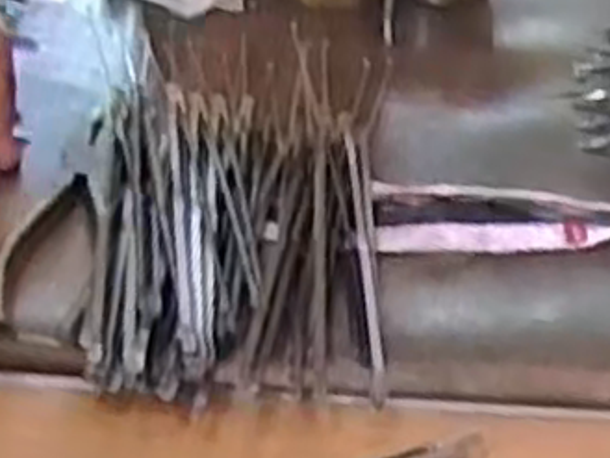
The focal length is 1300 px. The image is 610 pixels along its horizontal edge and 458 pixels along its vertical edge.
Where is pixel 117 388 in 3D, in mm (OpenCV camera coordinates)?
(-71, 61, 510)

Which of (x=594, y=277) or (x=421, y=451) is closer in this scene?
(x=421, y=451)

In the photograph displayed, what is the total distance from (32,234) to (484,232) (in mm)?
195

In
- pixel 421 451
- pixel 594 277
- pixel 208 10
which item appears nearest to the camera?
pixel 421 451

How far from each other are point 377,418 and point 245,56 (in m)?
0.256

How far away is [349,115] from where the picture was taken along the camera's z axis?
0.651 meters

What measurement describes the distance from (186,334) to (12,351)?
0.069 m

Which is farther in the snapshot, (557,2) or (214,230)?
(557,2)

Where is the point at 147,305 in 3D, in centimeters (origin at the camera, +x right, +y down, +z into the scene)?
(-6.1, 3.0, 52.5)

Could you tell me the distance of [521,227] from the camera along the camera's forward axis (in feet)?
1.914

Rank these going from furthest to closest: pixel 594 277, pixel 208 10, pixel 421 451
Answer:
pixel 208 10
pixel 594 277
pixel 421 451

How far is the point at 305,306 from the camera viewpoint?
537 millimetres

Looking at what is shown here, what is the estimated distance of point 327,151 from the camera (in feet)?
2.029

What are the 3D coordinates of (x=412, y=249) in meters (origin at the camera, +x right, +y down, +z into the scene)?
(0.048, 0.009, 0.574)

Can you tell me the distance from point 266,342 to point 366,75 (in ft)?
0.715

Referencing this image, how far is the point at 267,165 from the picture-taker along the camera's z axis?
61.3cm

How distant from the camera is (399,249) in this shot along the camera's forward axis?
574mm

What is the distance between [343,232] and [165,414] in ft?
0.393

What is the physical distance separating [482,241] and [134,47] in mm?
232

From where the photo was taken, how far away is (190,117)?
63.5cm

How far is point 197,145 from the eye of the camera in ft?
2.031

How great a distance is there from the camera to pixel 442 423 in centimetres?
49.7

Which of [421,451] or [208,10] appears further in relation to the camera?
[208,10]
